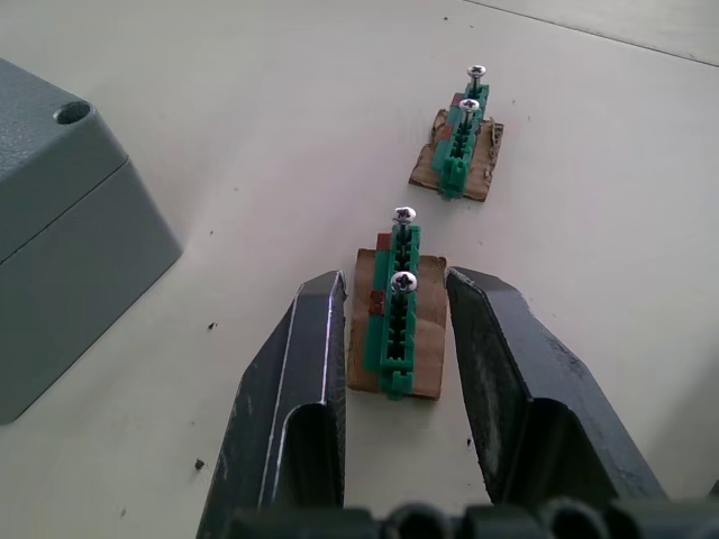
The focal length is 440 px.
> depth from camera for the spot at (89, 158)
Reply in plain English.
The depth is 10.0 cm.
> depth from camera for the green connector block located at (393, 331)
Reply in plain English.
The depth is 10.7 cm.
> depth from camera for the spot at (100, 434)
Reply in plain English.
The depth is 11.3 cm.
